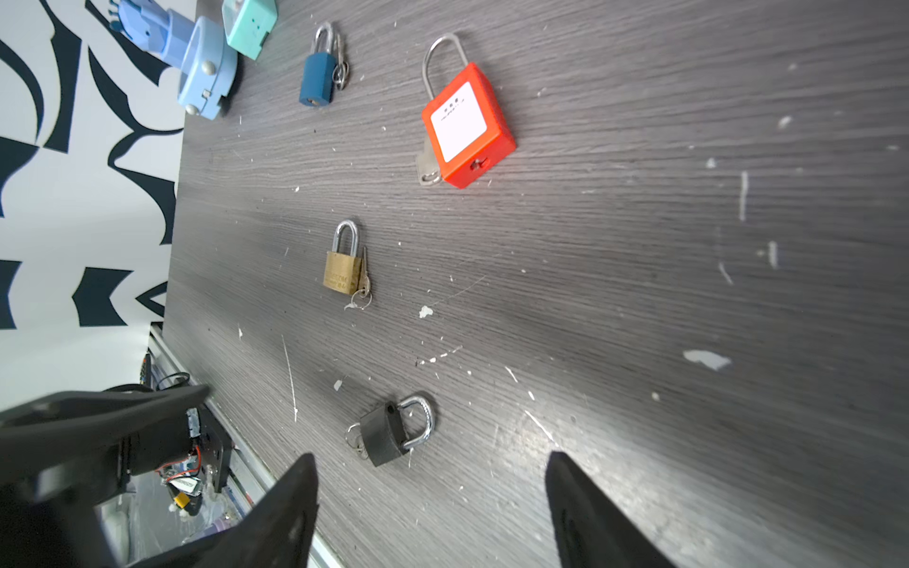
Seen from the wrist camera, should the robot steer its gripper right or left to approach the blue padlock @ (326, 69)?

Left.

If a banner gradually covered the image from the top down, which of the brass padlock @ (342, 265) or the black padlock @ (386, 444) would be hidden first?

The brass padlock.

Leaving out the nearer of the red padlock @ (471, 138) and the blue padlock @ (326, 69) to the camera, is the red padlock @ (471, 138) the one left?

No.

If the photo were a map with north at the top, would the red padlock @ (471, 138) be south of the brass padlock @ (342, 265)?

No.

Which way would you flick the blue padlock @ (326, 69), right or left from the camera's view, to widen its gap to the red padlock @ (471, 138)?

Left.

